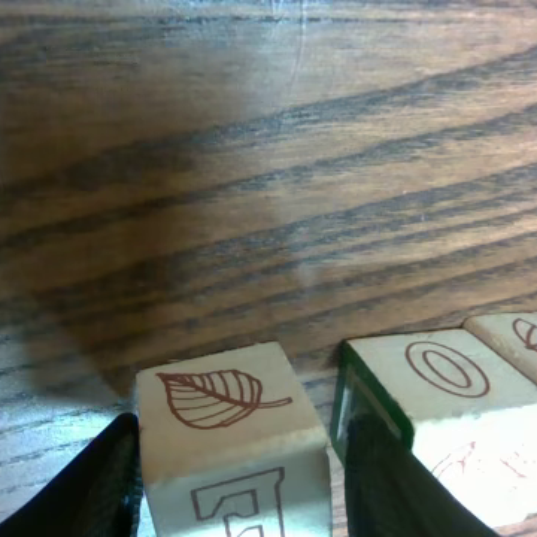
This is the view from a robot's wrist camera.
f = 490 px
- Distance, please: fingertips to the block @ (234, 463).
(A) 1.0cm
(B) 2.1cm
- B
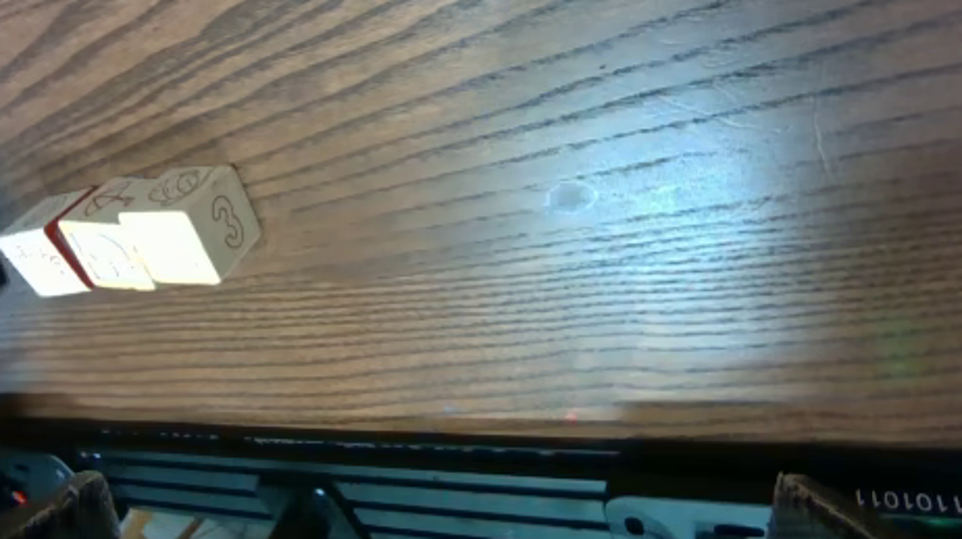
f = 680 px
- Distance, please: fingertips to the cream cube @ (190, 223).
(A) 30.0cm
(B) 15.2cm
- B
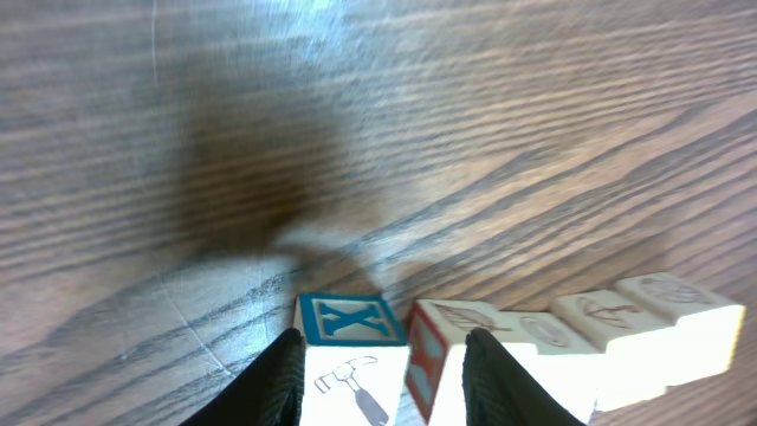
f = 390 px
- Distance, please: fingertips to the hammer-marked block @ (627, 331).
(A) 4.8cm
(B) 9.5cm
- B
